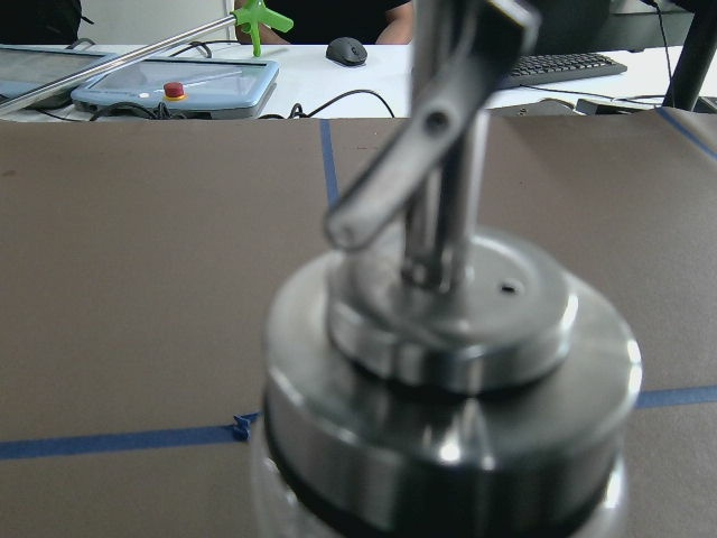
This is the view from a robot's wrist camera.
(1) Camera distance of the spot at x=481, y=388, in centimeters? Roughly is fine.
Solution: 12
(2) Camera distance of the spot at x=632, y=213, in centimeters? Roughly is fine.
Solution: 44
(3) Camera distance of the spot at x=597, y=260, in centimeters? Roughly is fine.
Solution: 38
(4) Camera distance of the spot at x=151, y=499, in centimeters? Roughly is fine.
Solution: 23
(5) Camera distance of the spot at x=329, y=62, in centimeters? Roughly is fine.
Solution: 107
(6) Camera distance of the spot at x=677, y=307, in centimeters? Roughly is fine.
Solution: 35
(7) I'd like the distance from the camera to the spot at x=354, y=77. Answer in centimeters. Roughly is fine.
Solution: 100
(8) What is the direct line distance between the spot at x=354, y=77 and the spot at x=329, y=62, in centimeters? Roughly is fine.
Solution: 11
